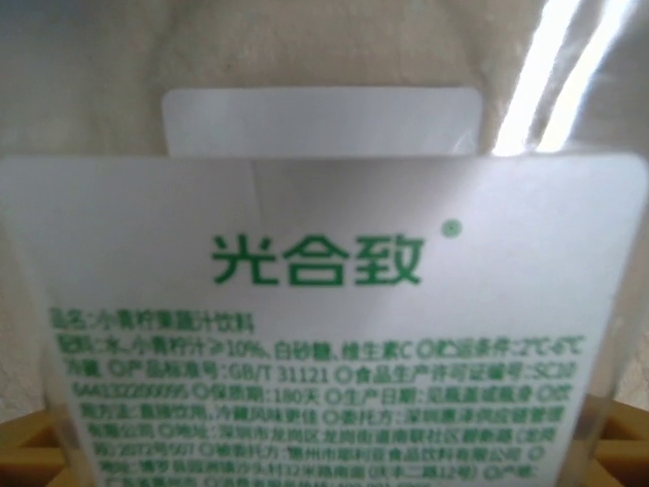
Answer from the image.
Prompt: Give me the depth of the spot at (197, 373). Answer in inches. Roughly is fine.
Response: roughly 2 inches

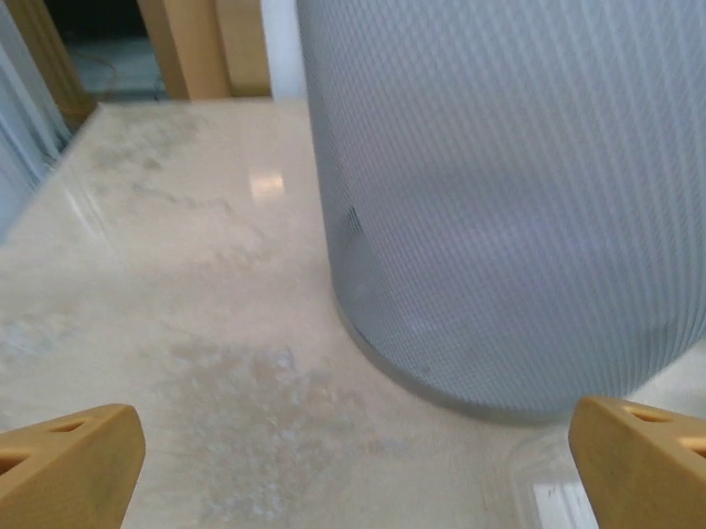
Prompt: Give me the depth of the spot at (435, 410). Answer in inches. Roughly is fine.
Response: roughly 9 inches

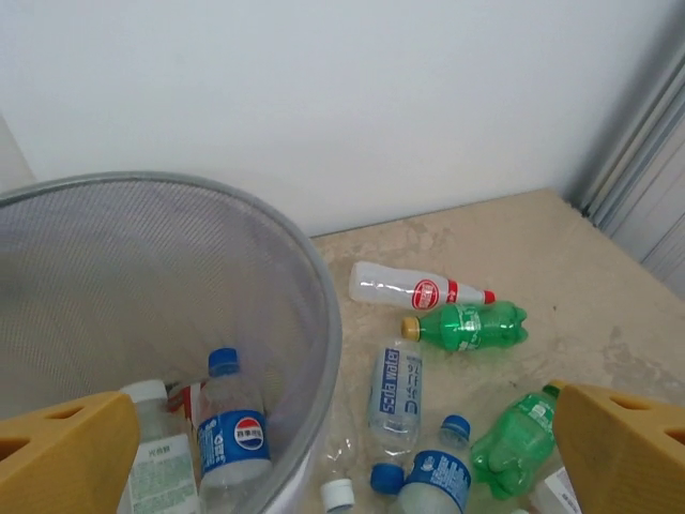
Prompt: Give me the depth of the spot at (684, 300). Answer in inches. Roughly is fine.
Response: roughly 28 inches

